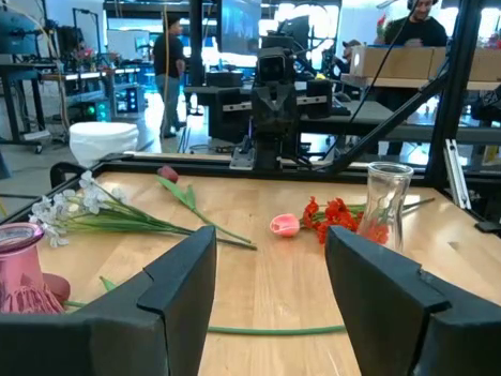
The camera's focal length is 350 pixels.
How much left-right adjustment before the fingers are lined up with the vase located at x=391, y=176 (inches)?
right by 6.9
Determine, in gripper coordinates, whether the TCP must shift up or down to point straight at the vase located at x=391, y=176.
down
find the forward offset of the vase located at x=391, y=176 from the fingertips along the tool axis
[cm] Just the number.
31.5
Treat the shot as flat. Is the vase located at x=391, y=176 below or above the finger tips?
above
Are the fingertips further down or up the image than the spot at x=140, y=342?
up
